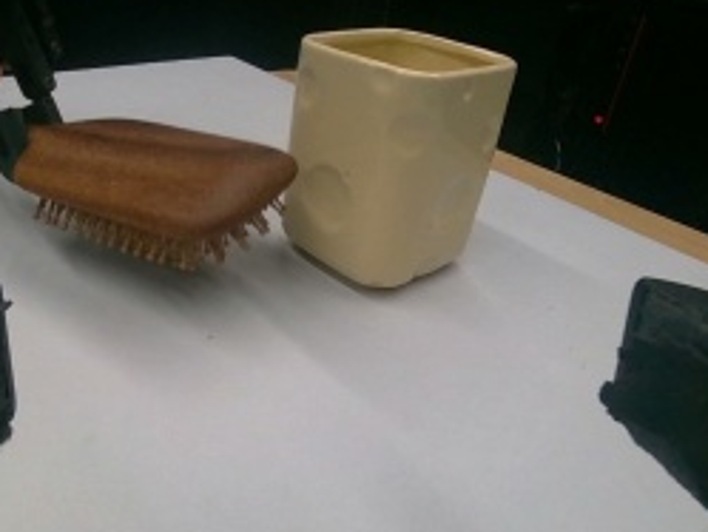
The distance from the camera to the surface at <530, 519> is 21.4 centimeters.
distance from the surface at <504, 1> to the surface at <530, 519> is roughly 148.8 centimeters
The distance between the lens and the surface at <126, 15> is 113.0 centimeters.
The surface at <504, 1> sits 149.5 centimeters from the camera.
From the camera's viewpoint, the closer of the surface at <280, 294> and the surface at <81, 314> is the surface at <81, 314>.
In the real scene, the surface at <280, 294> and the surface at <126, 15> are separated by 104.7 centimeters, point to point.
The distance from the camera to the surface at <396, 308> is 30.7 centimeters.
